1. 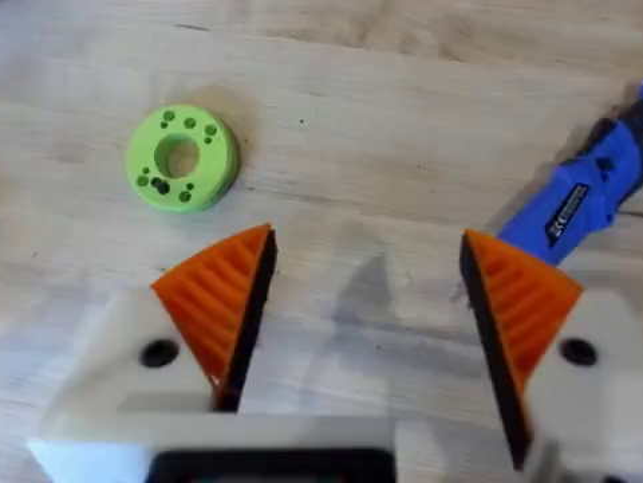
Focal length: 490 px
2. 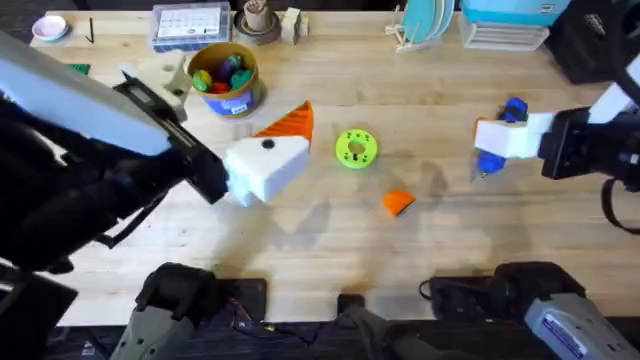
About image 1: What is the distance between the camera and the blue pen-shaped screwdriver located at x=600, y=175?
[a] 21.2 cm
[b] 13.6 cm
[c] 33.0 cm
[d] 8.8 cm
[c] 33.0 cm
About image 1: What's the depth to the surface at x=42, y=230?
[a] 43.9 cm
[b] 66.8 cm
[a] 43.9 cm
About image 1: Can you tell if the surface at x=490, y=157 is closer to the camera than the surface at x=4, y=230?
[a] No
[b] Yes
[b] Yes
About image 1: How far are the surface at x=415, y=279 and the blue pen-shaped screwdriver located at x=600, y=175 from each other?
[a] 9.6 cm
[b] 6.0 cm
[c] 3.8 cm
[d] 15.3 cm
[d] 15.3 cm
